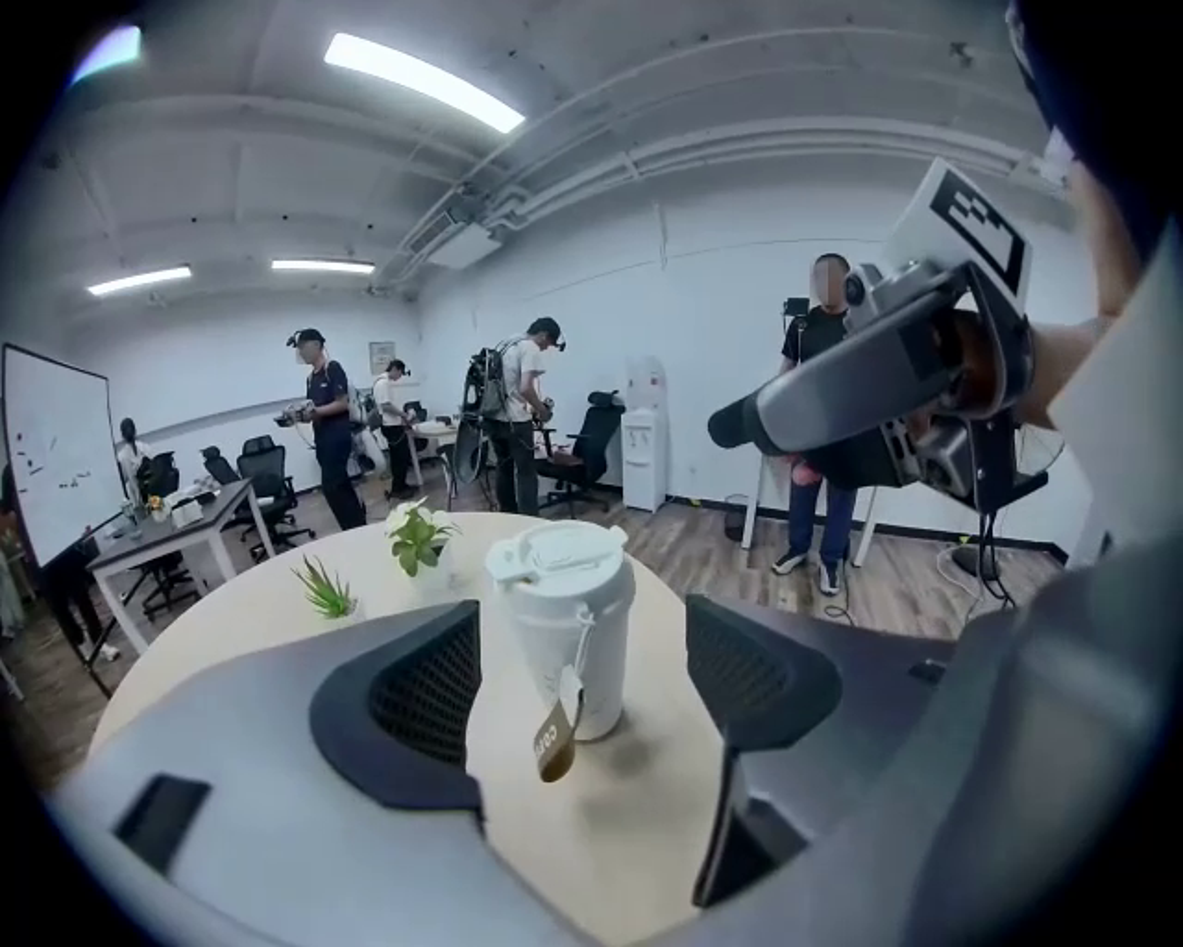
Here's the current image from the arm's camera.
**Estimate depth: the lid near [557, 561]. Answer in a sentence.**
The range from the camera to the lid near [557, 561] is 148 millimeters.

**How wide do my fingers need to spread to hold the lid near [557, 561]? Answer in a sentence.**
The lid near [557, 561] has a width of 76 millimeters.

